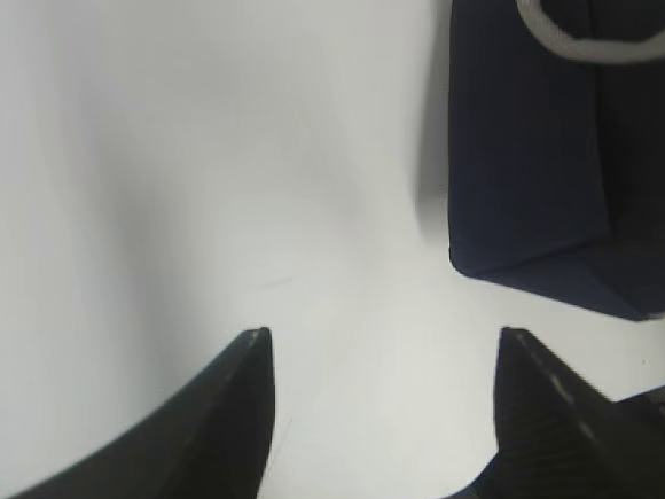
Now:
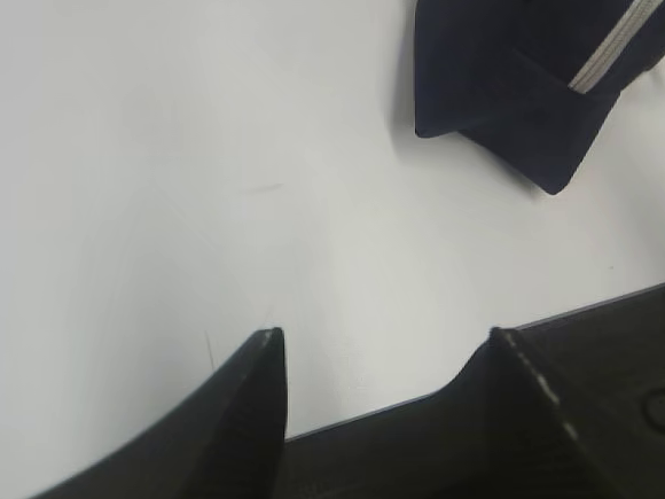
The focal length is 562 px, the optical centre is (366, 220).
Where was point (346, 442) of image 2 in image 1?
out of view
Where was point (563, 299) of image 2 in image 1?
hidden
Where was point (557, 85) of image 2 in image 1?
[632, 316]
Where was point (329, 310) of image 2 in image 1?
[349, 426]
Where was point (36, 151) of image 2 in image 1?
[0, 255]
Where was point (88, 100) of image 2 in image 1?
[45, 180]
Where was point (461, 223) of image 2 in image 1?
[490, 321]
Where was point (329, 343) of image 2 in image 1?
[351, 461]
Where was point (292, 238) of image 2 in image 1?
[306, 347]
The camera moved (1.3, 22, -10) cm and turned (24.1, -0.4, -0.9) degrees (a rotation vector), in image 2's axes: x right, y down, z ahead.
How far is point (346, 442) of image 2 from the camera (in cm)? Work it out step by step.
In image 1: out of view, so can't triangulate
Depth by eye ≈ 35.6 cm
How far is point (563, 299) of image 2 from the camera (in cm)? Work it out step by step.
In image 1: hidden, so can't triangulate
Depth by eye ≈ 40.3 cm
